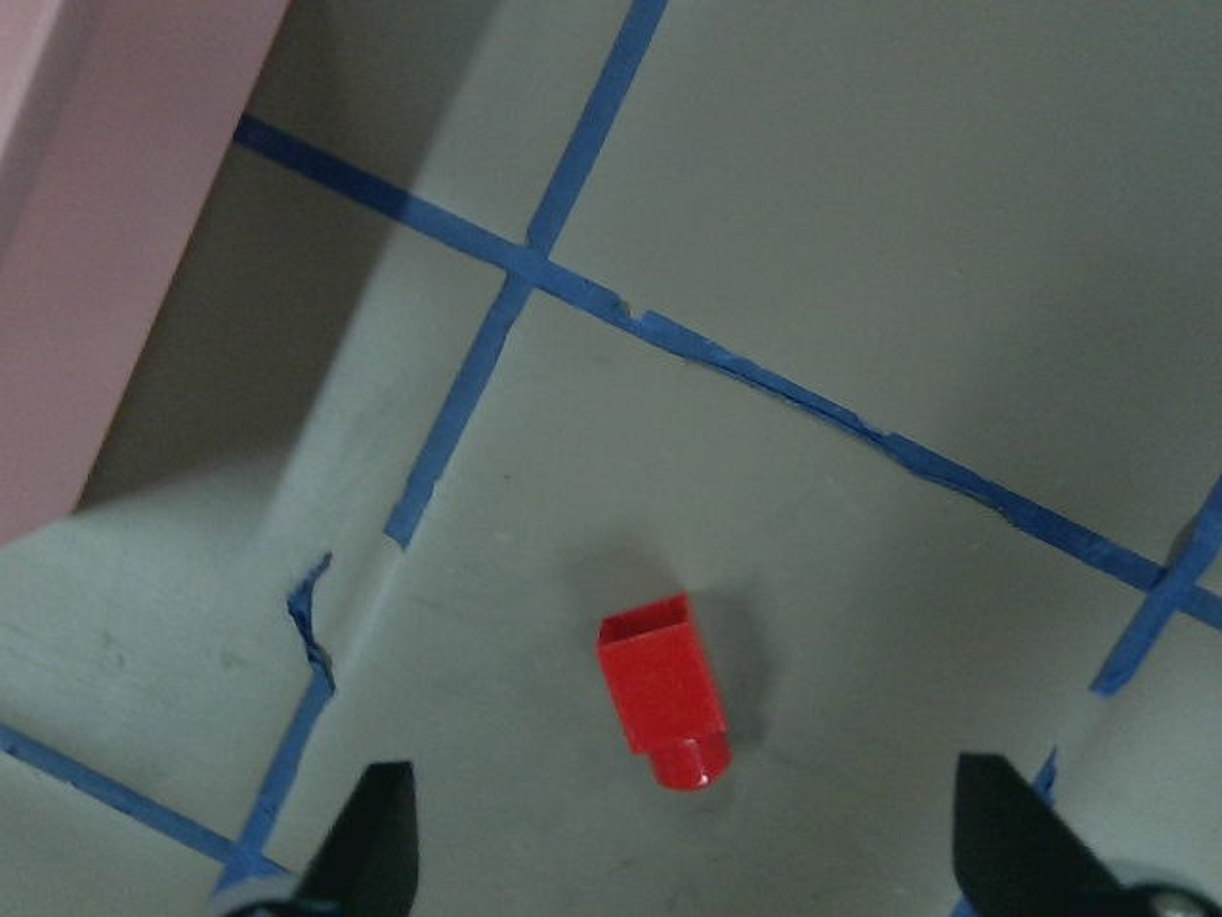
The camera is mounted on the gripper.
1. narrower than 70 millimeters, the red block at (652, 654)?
Yes
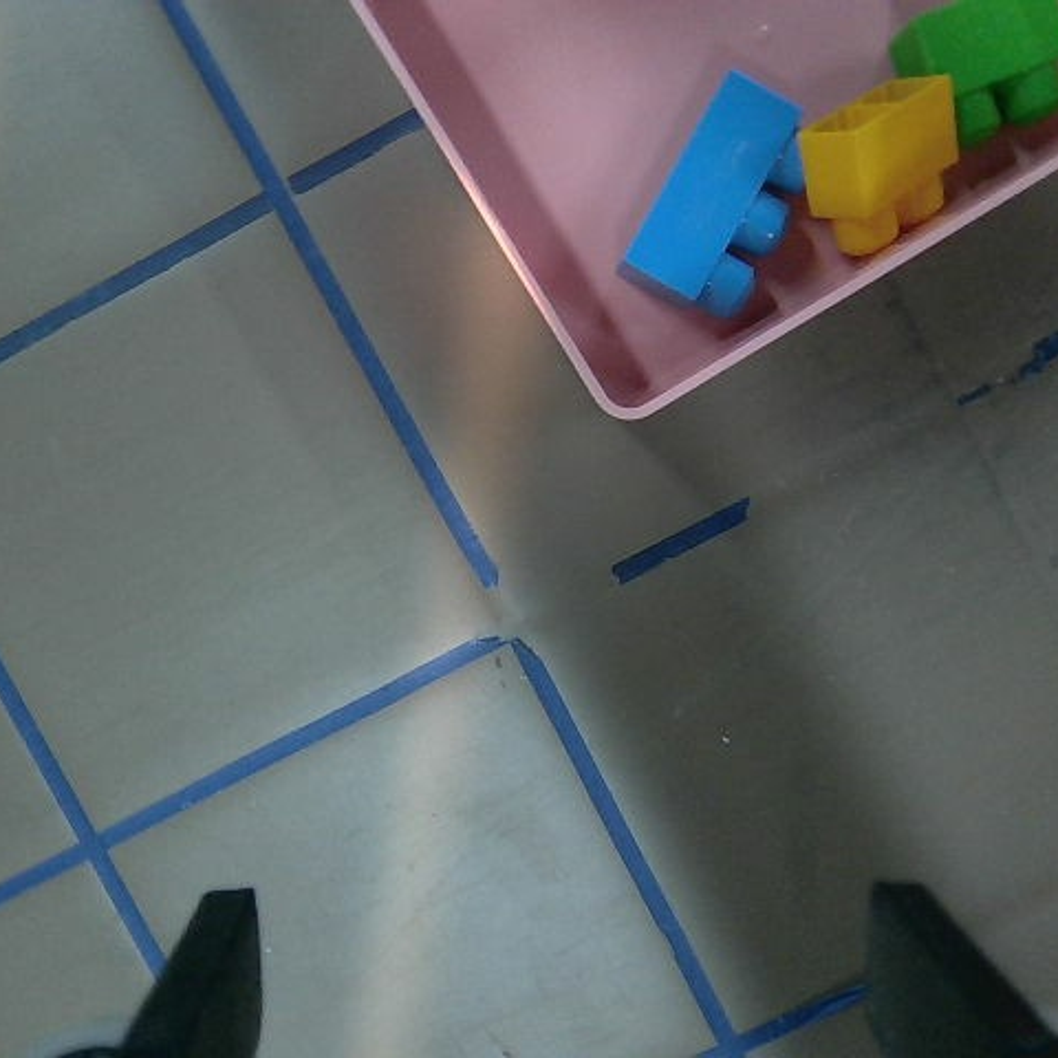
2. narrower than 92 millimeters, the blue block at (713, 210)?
Yes
